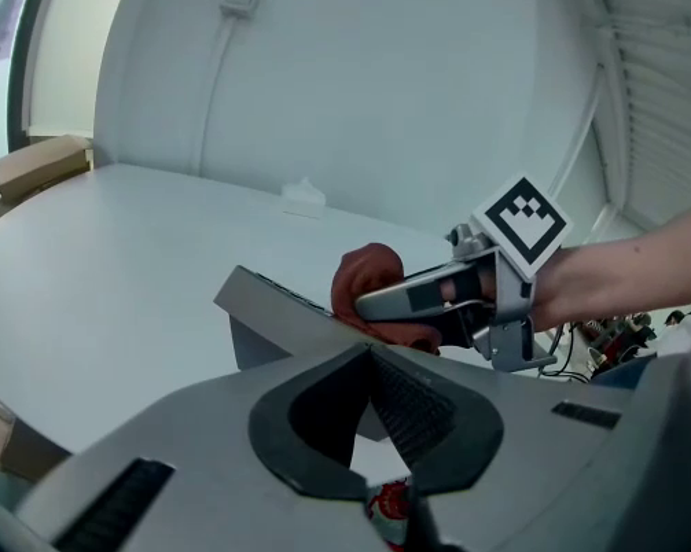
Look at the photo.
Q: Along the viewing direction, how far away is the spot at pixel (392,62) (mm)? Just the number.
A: 399
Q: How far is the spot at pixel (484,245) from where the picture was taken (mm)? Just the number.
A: 136
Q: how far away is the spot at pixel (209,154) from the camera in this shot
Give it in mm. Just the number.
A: 470
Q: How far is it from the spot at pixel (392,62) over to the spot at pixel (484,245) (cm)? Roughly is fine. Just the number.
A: 64
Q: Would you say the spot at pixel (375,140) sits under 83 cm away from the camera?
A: yep
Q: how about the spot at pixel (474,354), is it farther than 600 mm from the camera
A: nope
